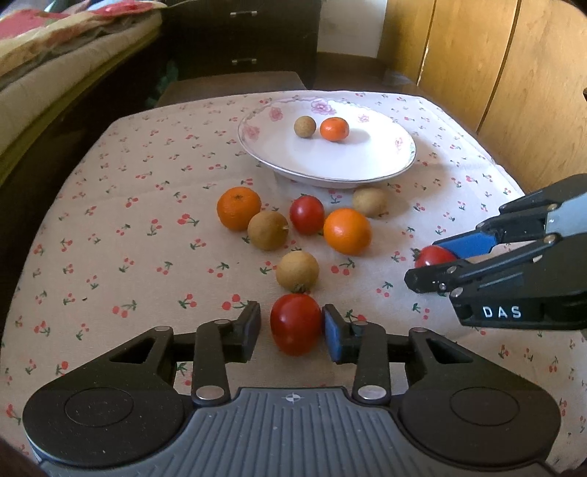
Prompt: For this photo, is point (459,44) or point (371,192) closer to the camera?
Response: point (371,192)

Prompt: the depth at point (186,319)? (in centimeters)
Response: 16.4 centimeters

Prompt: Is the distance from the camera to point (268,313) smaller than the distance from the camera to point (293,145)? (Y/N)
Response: Y

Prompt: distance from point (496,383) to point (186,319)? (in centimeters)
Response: 16.7 centimeters

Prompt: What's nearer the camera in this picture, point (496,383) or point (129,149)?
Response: point (496,383)

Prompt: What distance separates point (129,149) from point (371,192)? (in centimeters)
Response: 29.4 centimeters

